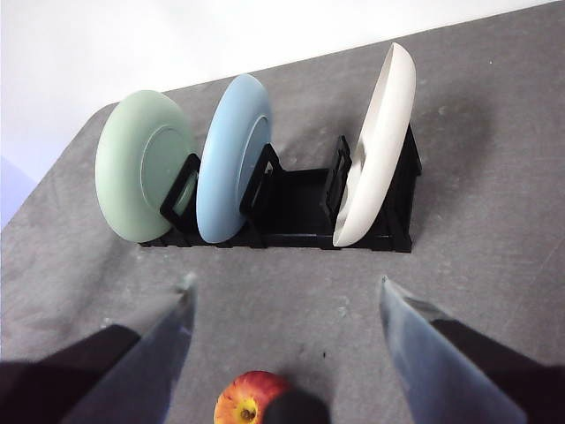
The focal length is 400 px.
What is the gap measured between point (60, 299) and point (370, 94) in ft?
1.864

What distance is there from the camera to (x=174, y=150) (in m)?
0.546

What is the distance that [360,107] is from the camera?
59.5 centimetres

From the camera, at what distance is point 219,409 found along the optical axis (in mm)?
332

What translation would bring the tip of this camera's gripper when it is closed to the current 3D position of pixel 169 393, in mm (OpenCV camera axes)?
(-32, 23, -26)

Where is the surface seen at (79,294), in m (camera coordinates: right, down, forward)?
(-0.318, 0.126, 0.604)

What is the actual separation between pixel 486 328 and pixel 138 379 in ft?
1.084

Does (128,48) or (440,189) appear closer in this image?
(440,189)

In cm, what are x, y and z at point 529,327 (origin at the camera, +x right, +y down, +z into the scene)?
(19.7, 9.6, 32.9)

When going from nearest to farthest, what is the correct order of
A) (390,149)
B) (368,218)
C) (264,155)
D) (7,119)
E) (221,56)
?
(390,149) < (368,218) < (264,155) < (221,56) < (7,119)

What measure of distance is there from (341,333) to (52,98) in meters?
1.013

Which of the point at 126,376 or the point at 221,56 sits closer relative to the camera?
the point at 126,376

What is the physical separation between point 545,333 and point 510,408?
1.017 feet

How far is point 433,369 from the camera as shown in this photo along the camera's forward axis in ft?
0.312

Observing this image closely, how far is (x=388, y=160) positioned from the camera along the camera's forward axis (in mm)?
306

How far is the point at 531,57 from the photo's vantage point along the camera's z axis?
0.506m

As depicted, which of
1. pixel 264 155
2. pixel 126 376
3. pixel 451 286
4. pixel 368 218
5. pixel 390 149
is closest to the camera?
pixel 126 376

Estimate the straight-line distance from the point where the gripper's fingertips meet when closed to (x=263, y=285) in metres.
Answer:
0.343

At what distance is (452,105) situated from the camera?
514 millimetres

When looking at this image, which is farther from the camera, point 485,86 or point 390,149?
point 485,86

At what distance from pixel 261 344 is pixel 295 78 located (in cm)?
48.4

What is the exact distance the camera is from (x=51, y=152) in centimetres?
124.4

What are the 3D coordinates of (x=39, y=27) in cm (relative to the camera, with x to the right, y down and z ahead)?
(-54.7, -40.1, 87.0)

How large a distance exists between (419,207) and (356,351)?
0.173 metres

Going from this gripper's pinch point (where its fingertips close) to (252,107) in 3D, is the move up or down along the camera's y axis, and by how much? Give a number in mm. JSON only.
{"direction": "up", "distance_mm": 133}

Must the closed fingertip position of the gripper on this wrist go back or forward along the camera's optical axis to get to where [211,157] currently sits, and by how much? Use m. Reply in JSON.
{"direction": "forward", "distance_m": 0.237}

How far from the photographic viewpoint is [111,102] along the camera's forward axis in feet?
3.300
